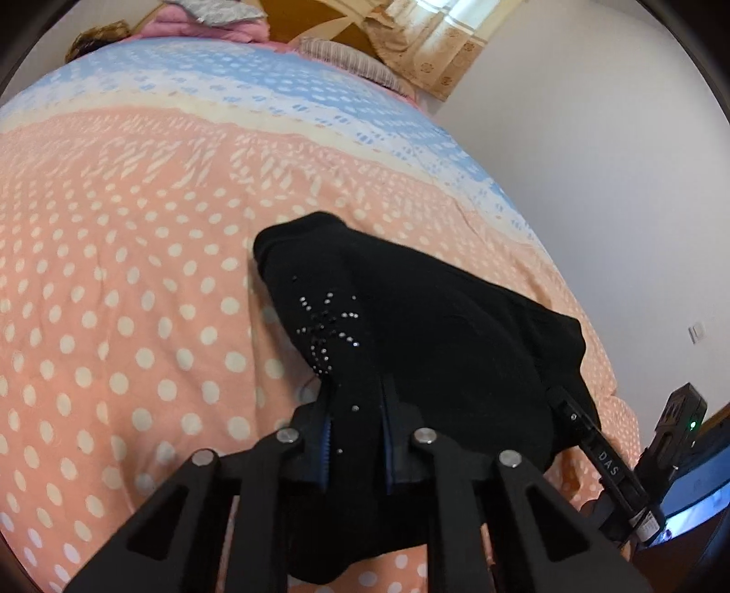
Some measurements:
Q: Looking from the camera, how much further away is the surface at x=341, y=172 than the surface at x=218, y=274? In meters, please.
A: Approx. 0.122 m.
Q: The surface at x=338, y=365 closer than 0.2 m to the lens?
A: Yep.
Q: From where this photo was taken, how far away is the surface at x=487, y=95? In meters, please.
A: Approx. 1.347 m.
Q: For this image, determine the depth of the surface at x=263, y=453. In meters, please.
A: Approx. 0.064 m.
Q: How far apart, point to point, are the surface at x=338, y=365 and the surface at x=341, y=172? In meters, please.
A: Approx. 0.234 m.
